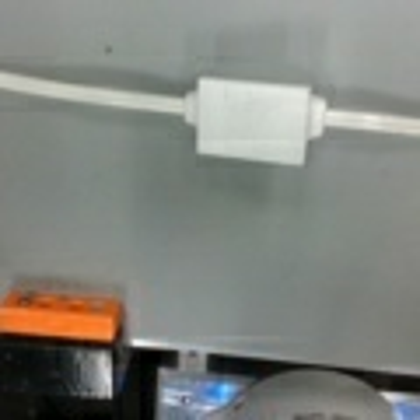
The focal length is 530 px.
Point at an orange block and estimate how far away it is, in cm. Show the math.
Position in the image: (33, 313)
Edge pixels: (58, 338), (62, 296)
Size in pixels = √((62 − 58)² + (338 − 296)²) = 42 px
Physical size ≈ 2.0 cm
Depth = focal length × physical size / size in pixels = 530 × 2.0 / 42 = 25.2 cm
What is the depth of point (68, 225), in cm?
25.8
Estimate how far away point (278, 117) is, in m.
0.205
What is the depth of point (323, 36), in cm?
21.6
